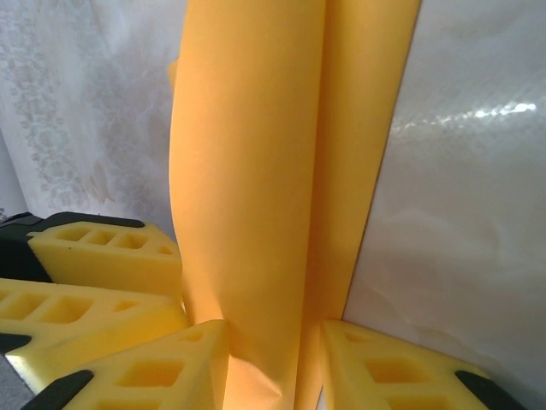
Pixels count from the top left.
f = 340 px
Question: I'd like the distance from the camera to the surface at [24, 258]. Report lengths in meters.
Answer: 0.116 m

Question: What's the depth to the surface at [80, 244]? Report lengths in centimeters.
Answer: 12.0 cm

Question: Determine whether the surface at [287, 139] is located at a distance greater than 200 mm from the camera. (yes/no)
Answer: No

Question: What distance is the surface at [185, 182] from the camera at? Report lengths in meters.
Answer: 0.088 m

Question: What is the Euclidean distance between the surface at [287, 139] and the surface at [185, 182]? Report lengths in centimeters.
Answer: 3.2 cm

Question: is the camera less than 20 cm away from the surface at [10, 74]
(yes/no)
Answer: No

